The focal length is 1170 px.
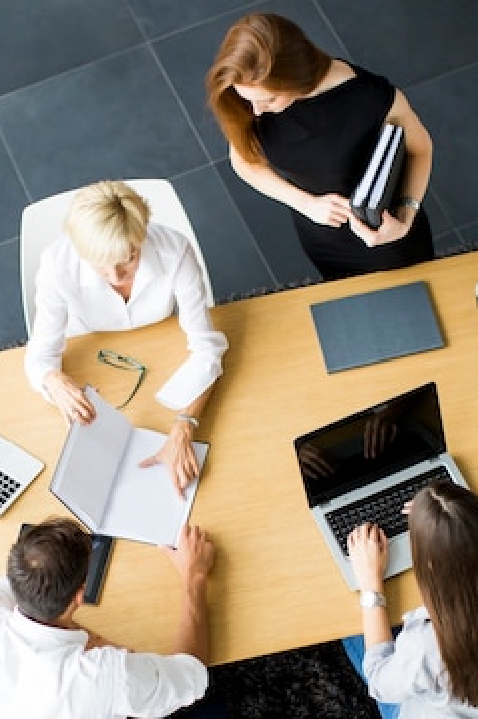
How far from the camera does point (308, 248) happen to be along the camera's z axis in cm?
311

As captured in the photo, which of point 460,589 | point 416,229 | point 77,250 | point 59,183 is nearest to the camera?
point 460,589

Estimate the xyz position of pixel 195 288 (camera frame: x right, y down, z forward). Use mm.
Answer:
(-93, -153, 2538)

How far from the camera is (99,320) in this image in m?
2.60

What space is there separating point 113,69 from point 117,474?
198cm

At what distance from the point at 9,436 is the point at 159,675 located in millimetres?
680

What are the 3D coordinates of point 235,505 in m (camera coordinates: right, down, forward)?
(-0.01, 0.31, 2.44)

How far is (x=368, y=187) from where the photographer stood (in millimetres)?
2624

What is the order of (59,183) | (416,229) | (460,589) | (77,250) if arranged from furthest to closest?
(59,183)
(416,229)
(77,250)
(460,589)

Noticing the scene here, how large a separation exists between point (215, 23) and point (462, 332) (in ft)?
6.28

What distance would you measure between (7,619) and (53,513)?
35 cm

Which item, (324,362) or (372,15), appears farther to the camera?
(372,15)

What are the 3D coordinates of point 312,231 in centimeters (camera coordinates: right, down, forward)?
(19, -32, 302)

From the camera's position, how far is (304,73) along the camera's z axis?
260 centimetres

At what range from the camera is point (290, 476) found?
2.46m

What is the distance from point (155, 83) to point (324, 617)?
2243mm

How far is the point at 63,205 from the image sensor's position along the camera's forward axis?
9.76ft

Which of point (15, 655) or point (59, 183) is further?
point (59, 183)

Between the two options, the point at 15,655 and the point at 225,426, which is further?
the point at 225,426

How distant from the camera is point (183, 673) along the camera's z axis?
2.16 meters

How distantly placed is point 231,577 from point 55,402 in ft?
1.79

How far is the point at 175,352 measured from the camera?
8.57ft

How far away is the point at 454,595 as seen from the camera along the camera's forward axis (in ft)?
6.75
